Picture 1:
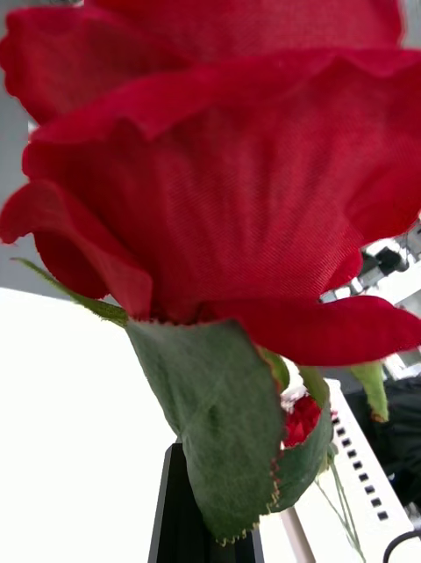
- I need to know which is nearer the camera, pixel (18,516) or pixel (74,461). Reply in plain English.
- I'd say pixel (18,516).
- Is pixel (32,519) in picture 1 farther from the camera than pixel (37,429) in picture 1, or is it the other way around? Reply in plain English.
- I think pixel (37,429) in picture 1.
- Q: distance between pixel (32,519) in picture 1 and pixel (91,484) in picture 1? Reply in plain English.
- Roughly 6.9 cm in a straight line.
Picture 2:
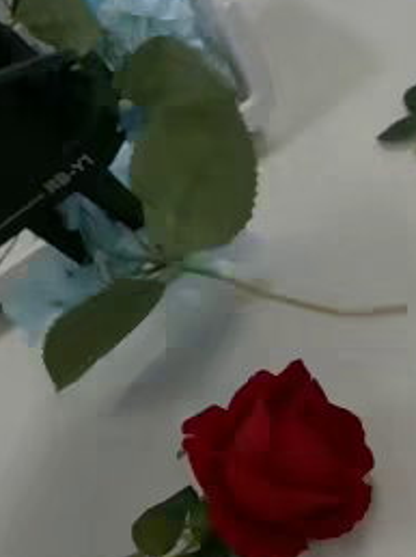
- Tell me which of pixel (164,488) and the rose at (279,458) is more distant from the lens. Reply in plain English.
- Pixel (164,488).
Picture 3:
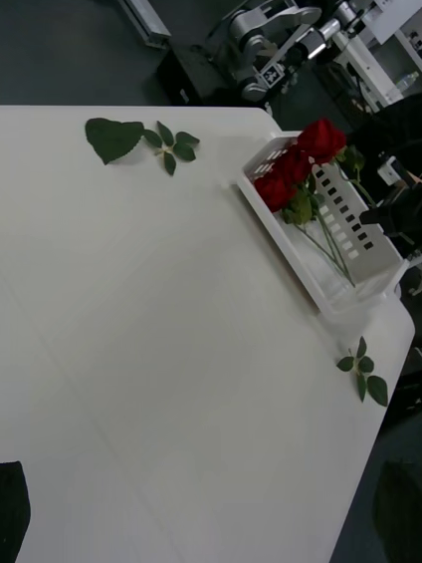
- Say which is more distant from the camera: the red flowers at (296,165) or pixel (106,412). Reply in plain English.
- The red flowers at (296,165) is the farther one.
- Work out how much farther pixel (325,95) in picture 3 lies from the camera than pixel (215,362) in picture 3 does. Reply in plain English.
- by 412.0 cm
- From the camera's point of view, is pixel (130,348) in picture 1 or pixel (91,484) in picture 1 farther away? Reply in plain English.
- Pixel (130,348) in picture 1 is further away.
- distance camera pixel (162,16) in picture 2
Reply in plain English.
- It's about 73.5 cm away.
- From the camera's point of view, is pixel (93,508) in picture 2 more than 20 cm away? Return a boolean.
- true
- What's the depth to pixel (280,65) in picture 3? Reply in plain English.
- 192.5 cm from the camera.
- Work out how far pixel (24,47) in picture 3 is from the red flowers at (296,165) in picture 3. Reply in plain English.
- Somewhere around 166.1 cm.
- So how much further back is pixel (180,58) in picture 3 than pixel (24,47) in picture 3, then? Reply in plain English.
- Estimated 48.8 cm.
